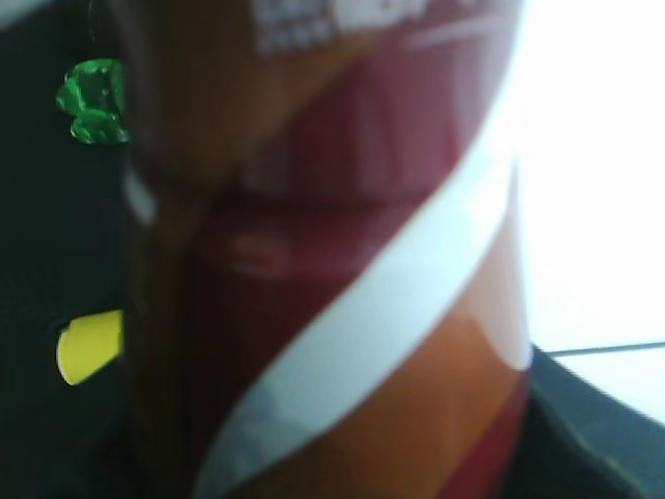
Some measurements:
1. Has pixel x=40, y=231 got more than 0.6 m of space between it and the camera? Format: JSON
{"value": false}
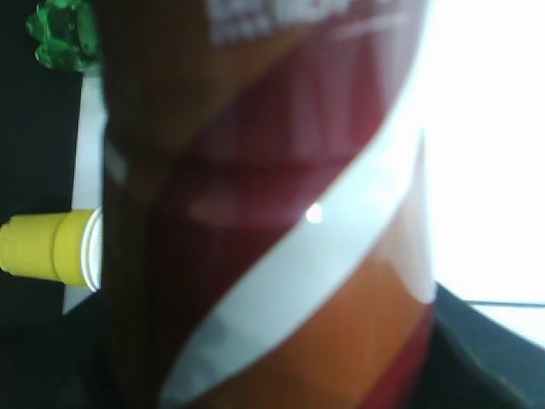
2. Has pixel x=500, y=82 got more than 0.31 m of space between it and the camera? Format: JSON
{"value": true}
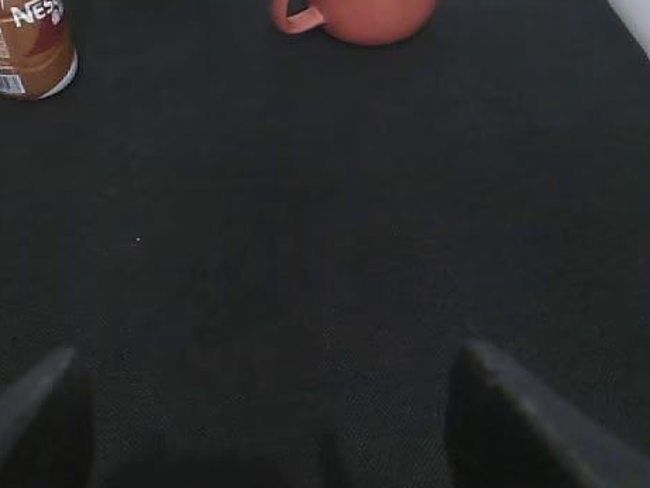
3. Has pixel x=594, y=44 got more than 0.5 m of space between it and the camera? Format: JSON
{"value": false}
